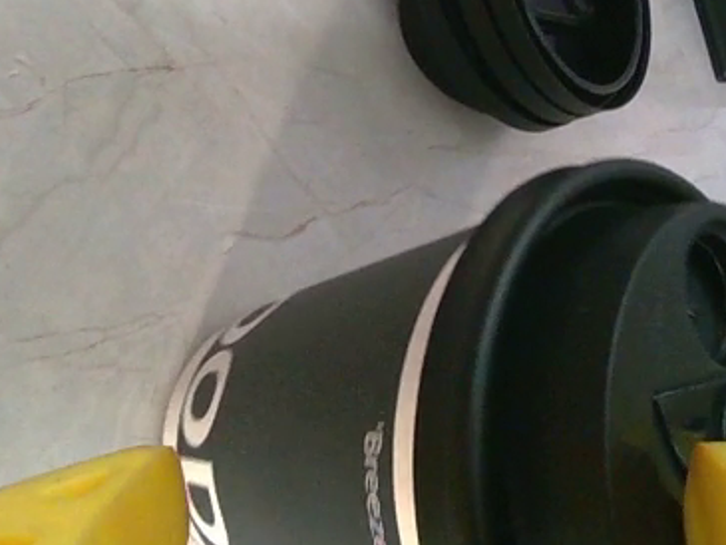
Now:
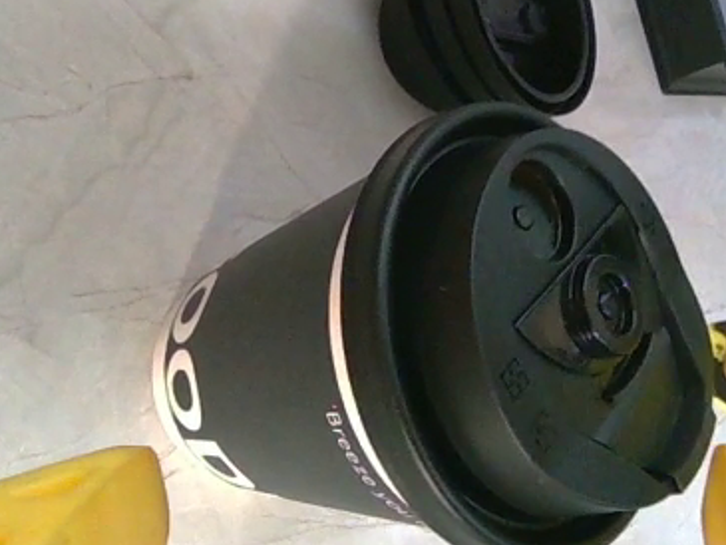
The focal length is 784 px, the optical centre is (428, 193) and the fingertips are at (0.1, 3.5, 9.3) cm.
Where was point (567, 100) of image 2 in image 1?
[619, 91]
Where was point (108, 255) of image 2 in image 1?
[63, 288]
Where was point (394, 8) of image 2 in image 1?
out of view
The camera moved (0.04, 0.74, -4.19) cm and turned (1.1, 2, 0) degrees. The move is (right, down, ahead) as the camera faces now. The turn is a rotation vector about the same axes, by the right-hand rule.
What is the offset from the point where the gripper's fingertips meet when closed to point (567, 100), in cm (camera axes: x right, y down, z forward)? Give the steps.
Match in image 1: (619, 91)
Lens distortion: small
Without the rotation = (619, 91) rotated by (-1.1, -2, 0) degrees = (590, 107)
Disparity in x = 590 - 567 = 23 px
Pixels from centre = 590 - 428 = 162 px
Depth = (focal length * move right - pixels from centre * move ahead) / disparity = (784 * 0.04 - 162 * (-4.19)) / 23 = (31.36 - (-678.78)) / 23 = 710.14 / 23 = 30.9 cm
Right of the camera = (x - centre x) * depth / focal length = (567 - 428) * 30.9 / 784 = 5.5 cm
Down from the camera = (y - centre y) * depth / focal length = (100 - 193) * 30.9 / 784 = -3.7 cm
From the fingertips = (right, down, depth) - fingertips = (5.5, -3.7, 30.9) - (0.1, 3.5, 9.3) = (5.4, -7.2, 21.6) cm
Would closing now pinch that exact spot? no
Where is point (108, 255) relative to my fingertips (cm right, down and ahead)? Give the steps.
Match in image 1: (63, 288)
Lens distortion: small
Without the rotation = (63, 288) rotated by (-1.1, -2, 0) degrees = (28, 305)
Disparity in x = 28 - 108 = -80 px
Pixels from centre = 28 - 428 = -400 px
Depth = (focal length * move right - pixels from centre * move ahead) / disparity = (784 * 0.04 - (-400) * (-4.19)) / (-80) = (31.36 - 1676) / (-80) = -1644.64 / (-80) = 20.6 cm
Right of the camera = (x - centre x) * depth / focal length = (108 - 428) * 20.6 / 784 = -8.4 cm
Down from the camera = (y - centre y) * depth / focal length = (255 - 193) * 20.6 / 784 = 1.6 cm
From the fingertips = (right, down, depth) - fingertips = (-8.4, 1.6, 20.6) - (0.1, 3.5, 9.3) = (-8.5, -1.9, 11.3) cm
Would closing now pinch that exact spot? no
